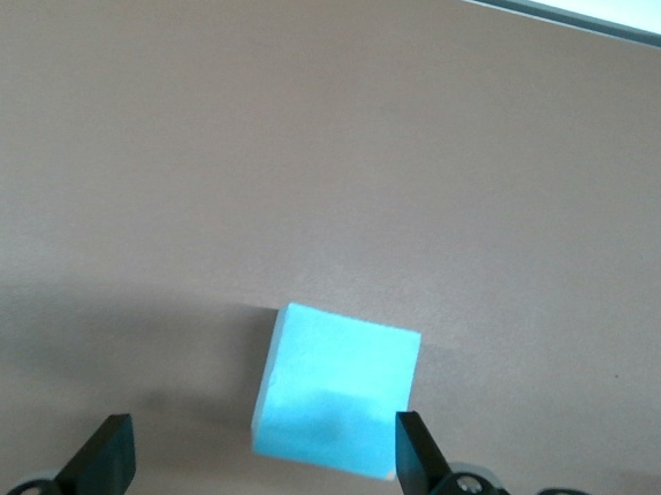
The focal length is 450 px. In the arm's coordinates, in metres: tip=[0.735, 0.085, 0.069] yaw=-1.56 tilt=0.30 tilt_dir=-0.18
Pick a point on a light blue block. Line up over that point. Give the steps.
Light blue block: at (335, 390)
Where the gripper would land: (265, 411)
Offset right in the picture ~ 0.029 m
Offset up in the picture ~ 0.008 m
Picture right, in the arm's axes = (cos(yaw), sin(yaw)) = (cos(-1.56), sin(-1.56)) = (0.011, -1.000)
Picture up, in the arm's axes = (-sin(yaw), cos(yaw)) = (1.000, 0.011)
Move = offset right * picture right + offset up * picture up = 0.029 * (0.011, -1.000) + 0.008 * (1.000, 0.011) = (0.008, -0.029) m
Target = tip + move = (0.735, 0.085) + (0.008, -0.029) = (0.743, 0.056) m
Distance to move = sqrt(0.008**2 + (-0.029)**2) = 0.030 m
Lined up before the move (within 0.02 m)? 0.030 >= 0.02, so no
